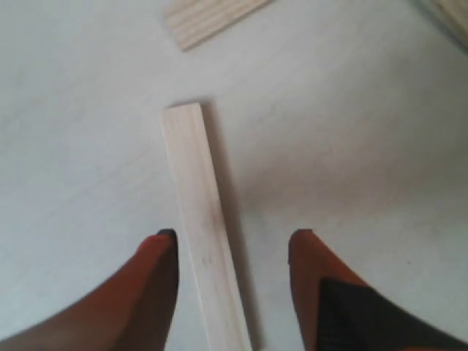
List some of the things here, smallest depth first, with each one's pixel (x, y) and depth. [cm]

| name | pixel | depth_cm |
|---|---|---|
| wooden block | [191, 22] | 15.2 |
| wooden block | [189, 156] | 15.2 |

